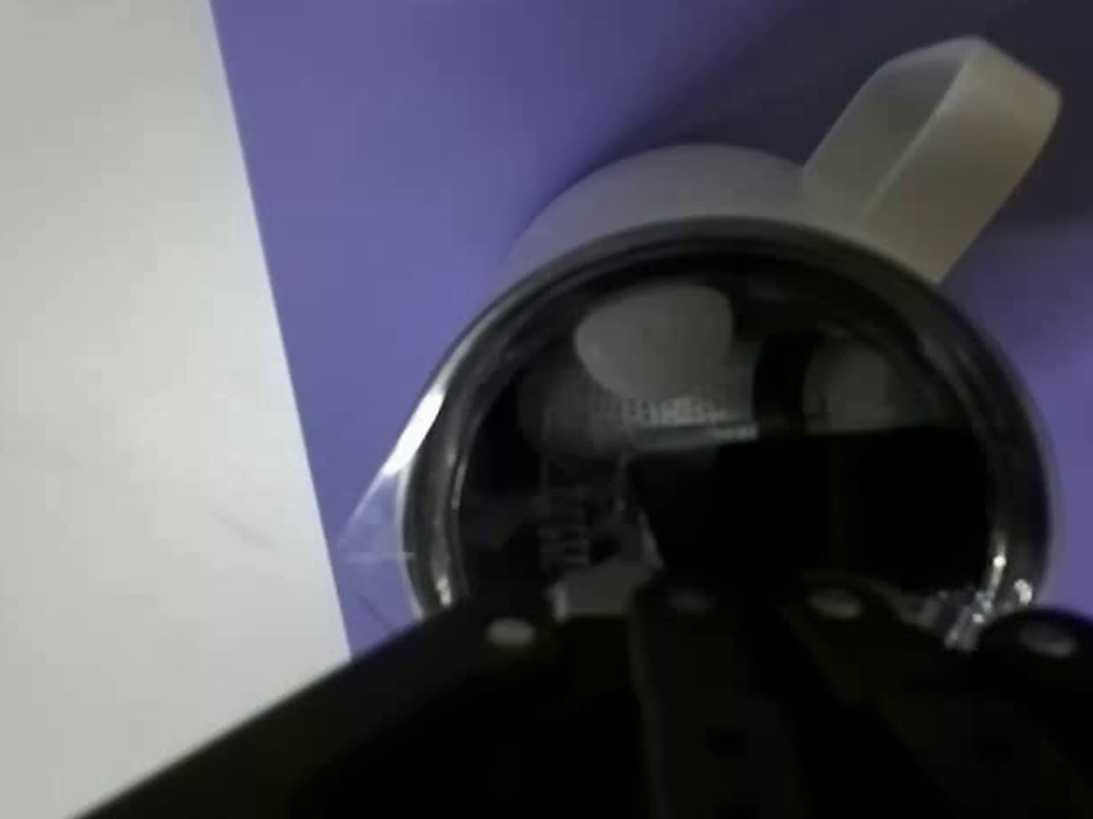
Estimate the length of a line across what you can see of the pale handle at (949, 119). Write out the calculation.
Real size ≈ 3.1 cm
Edges: (864, 243), (998, 50)
Apparent size = √((998 − 864)² + (243 − 50)²) = 235 px
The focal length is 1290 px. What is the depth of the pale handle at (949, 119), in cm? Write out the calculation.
Depth = focal length × real size / apparent size = 1290 × 3.1 / 235 = 17.0 cm
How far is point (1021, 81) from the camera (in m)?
0.172
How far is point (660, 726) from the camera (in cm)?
10.0
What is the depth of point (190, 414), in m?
0.288
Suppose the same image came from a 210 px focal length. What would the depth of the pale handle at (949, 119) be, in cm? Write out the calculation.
Depth = focal length × real size / apparent size = 210 × 3.1 / 235 = 2.8 cm
